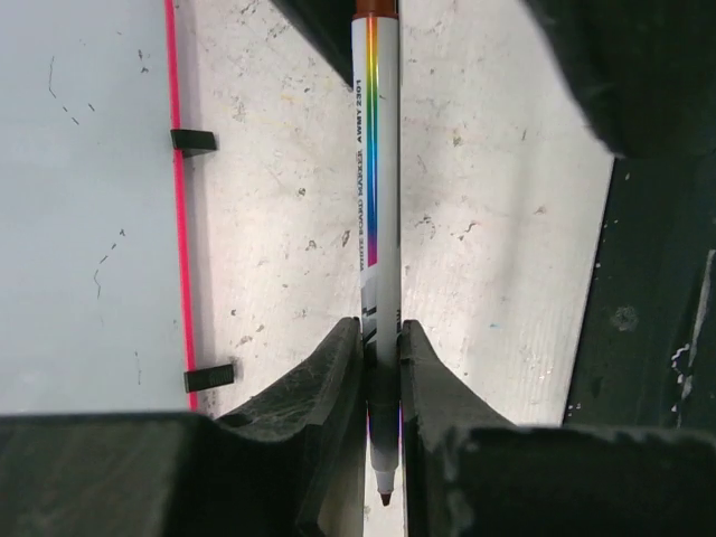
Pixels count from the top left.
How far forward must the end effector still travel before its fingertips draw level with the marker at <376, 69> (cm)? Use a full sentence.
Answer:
Ignoring sideways offset, the marker at <376, 69> is ahead of the fingertips along the gripper's pointing direction by 1.8 centimetres.
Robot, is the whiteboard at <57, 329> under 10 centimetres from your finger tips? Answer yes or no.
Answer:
No.
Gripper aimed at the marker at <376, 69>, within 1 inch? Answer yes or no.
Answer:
No.
